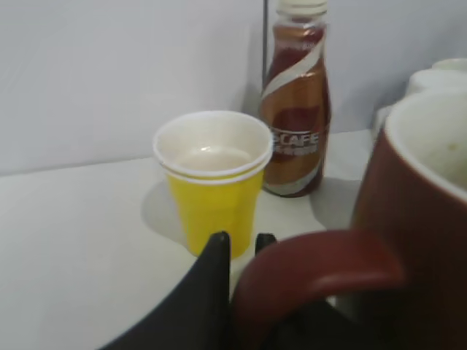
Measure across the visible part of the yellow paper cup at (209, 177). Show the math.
Real span ≈ 9.0 cm
Opposite edges: (205, 242), (215, 110)
Span in pixels = √((215 - 205)² + (242 - 110)²) = 132 px
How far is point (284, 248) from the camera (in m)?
0.075
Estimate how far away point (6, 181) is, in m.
0.327
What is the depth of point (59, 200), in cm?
30.4
